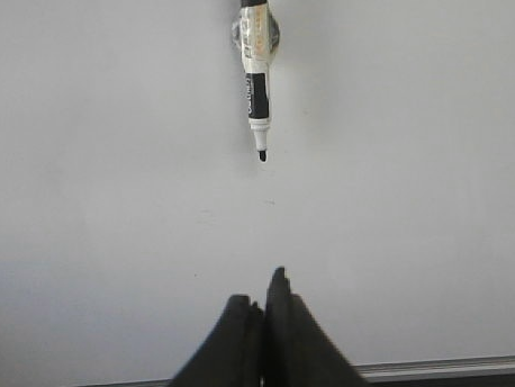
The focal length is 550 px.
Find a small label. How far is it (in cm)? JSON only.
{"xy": [258, 99], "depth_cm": 34.0}
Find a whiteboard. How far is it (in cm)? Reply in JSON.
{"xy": [437, 197], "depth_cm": 40.0}
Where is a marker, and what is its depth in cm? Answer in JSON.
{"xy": [255, 26], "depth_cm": 32.4}
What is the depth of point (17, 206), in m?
0.401
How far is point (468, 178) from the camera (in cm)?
39.4
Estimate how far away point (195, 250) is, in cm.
41.8
